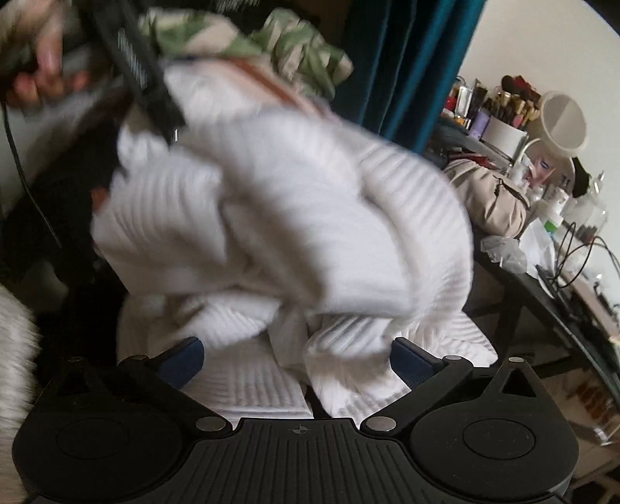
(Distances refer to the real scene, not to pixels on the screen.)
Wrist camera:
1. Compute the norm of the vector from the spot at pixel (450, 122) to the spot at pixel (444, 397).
~63.3 cm.
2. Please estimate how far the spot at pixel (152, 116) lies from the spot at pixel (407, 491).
~18.0 cm.
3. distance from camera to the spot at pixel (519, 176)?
~59.2 cm.
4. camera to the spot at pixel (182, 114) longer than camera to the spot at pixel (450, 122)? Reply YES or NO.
NO.
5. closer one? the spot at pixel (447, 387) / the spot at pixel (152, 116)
The spot at pixel (447, 387).
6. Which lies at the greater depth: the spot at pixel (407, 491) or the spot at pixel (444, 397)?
The spot at pixel (444, 397).
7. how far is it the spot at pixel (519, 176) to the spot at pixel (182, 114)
~83.0 cm.
